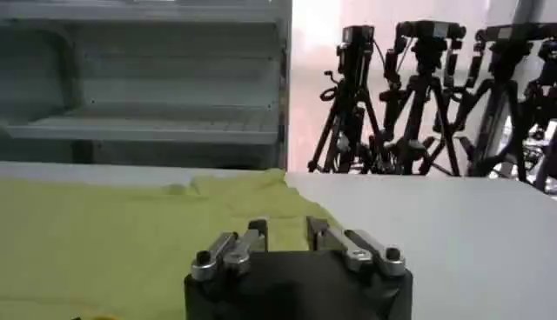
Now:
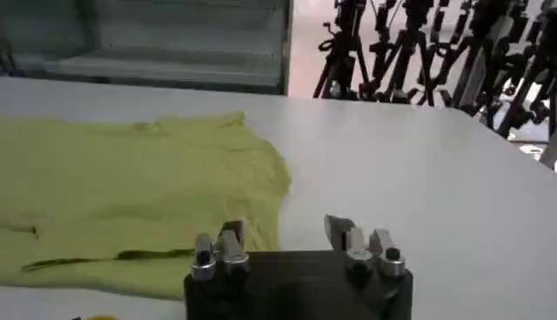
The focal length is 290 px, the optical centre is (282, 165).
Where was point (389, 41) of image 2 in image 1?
[400, 88]
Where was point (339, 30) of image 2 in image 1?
[343, 78]
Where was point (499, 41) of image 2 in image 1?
[529, 84]
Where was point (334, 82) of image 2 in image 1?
[341, 133]
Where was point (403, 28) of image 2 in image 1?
[414, 73]
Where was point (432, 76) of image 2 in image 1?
[450, 122]
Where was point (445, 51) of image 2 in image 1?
[460, 95]
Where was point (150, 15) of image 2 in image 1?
[135, 69]
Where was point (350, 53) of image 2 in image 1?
[358, 104]
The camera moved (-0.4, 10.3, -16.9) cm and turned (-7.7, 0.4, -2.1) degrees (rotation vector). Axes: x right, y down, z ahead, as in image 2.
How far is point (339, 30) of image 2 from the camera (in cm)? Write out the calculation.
Match in image 1: (343, 78)
Lens distortion: small
Without the rotation = (343, 78) rotated by (7.7, -0.4, 2.1) degrees = (348, 36)
Parallax in x = 348 - 339 = 9 px, too small to triangulate
Depth ~ 116.9 cm
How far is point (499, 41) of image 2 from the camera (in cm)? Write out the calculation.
Match in image 1: (529, 84)
Lens distortion: small
Without the rotation = (529, 84) rotated by (7.7, -0.4, 2.1) degrees = (540, 50)
Parallax in x = 540 - 499 = 41 px
Pixels from centre = 540 - 282 = 258 px
Depth = (focal length * move right - pixels from centre * move ahead) / parallax = (290 * (-0.4) - 258 * (-16.9)) / 41 = (-116 - (-4360.2)) / 41 = 4244.2 / 41 = 103.5 cm
